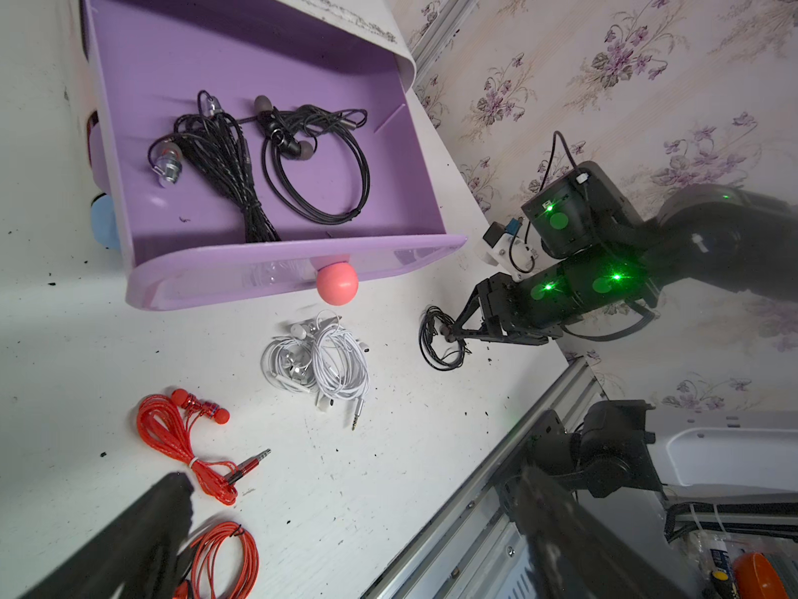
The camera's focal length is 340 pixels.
Move the end effector until it points at the pink knob located at (338, 283) — how far in each direction, sideways and vertical, in millimeters? Roughly is fine.
Answer: left: 8 mm / up: 11 mm
How far in front of the tool tip does the pink knob located at (338, 283) sit along the approach axis, ignoring sideways offset, in millimeters? Roughly is fine.
Answer: 104 mm
